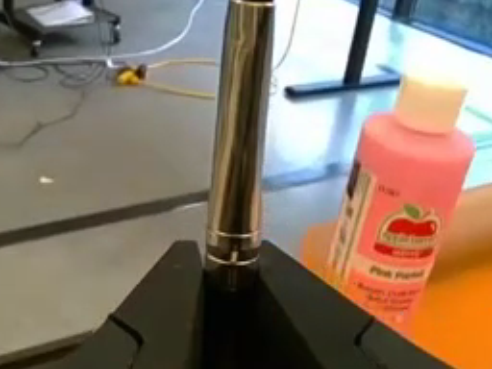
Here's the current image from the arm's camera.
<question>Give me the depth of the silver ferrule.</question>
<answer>approximately 89 mm</answer>
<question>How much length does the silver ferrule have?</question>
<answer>approximately 39 mm</answer>
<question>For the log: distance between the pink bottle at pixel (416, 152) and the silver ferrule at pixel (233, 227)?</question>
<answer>approximately 212 mm</answer>
